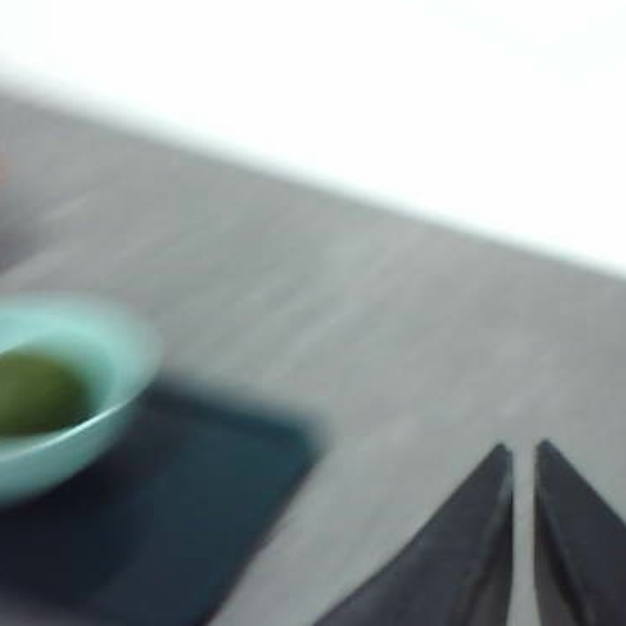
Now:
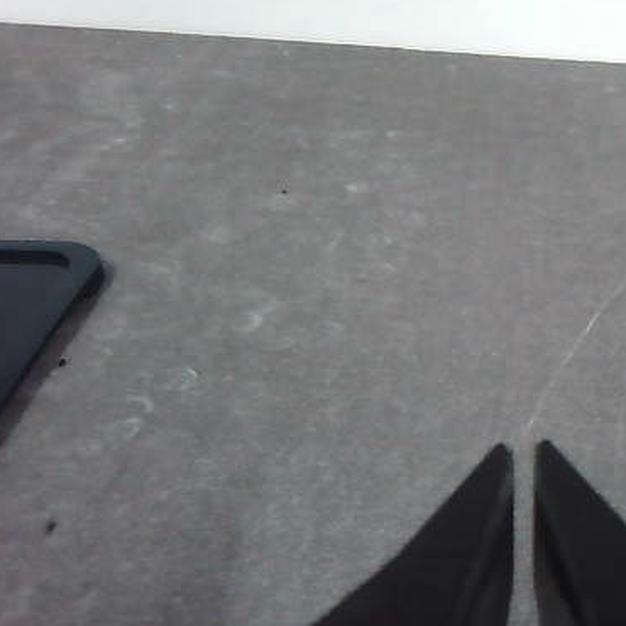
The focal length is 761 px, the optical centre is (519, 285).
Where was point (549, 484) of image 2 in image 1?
on the gripper
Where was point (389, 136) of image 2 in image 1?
[546, 359]
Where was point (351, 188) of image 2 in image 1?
[506, 410]
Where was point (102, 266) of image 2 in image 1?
[315, 450]
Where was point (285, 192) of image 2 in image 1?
[455, 401]
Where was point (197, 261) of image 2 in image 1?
[381, 459]
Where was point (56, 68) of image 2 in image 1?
[302, 233]
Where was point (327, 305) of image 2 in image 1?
hidden
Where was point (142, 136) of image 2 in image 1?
[357, 319]
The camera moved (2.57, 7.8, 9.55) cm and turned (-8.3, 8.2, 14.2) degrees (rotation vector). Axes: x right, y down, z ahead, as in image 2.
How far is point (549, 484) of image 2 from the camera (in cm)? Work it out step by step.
Match in image 1: it moves with the camera, so can't triangulate
Depth ≈ 10.5 cm
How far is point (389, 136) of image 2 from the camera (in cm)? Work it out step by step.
Match in image 1: (546, 359)
Lens distortion: small
With the camera's turn undone = (546, 359) rotated by (8.3, -8.2, -14.2) degrees = (442, 254)
Parallax in y = 254 − 136 = 118 px
Pixels from centre = 254 − 285 = -31 px
Depth = (focal length × move down − pixels from centre × move ahead) ÷ parallax = (761 × 7.8 − (-31) × 9.55) ÷ 118 = (5935.8 − (-296.05)) ÷ 118 = 6231.85 ÷ 118 = 52.8 cm
